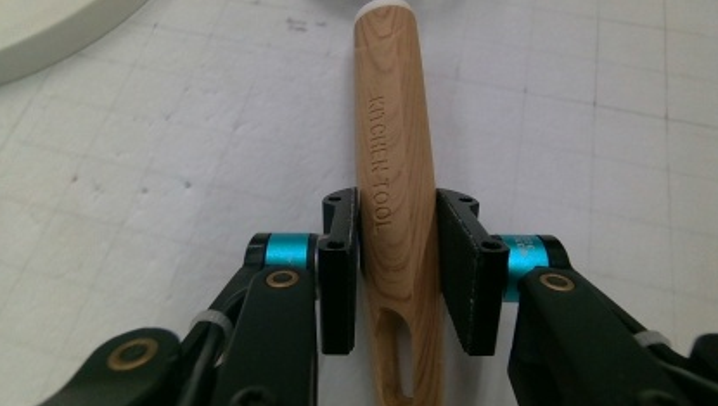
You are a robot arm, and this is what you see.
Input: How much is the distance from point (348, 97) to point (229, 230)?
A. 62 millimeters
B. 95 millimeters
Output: A
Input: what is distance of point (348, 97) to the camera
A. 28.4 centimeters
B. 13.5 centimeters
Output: B
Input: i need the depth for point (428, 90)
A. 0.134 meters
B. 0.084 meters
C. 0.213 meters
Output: A
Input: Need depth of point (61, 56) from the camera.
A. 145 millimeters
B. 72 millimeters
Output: A
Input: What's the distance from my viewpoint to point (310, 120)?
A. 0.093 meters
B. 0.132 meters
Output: B
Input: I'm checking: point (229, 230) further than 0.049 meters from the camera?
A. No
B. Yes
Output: B
